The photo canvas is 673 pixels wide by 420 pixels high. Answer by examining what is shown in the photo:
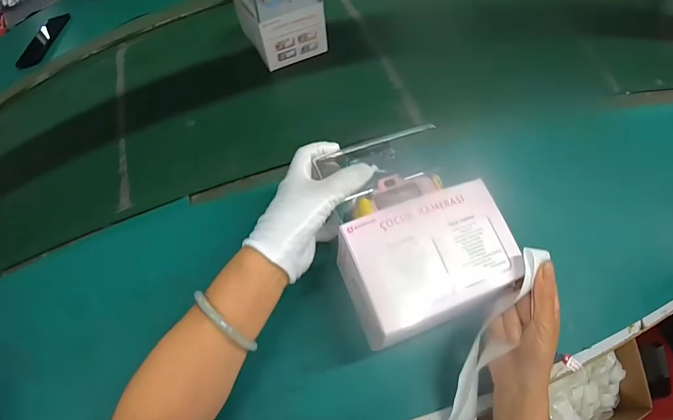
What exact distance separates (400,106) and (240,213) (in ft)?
0.88

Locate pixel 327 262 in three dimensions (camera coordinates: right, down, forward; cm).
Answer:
(-0.9, 5.6, 42.4)

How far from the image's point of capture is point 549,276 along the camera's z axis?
1.030 feet

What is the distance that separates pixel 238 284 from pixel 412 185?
19.3cm

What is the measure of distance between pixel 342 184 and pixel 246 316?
5.31 inches

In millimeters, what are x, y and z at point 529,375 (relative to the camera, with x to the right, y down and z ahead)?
(177, 139, 308)

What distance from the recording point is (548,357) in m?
0.31

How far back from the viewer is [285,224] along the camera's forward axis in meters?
0.33

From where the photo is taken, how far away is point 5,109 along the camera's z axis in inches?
22.55

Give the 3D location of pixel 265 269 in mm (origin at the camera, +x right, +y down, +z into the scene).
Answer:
(-56, 47, 314)

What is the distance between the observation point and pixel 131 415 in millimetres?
269

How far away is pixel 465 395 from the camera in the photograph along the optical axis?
336mm

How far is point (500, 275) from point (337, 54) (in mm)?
430

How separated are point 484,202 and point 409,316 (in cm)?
12.9

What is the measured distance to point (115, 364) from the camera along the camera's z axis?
37.6 cm

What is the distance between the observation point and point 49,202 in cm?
48.6

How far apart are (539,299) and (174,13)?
776mm

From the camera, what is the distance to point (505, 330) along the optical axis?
335 mm

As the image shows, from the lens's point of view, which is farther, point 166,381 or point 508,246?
point 508,246
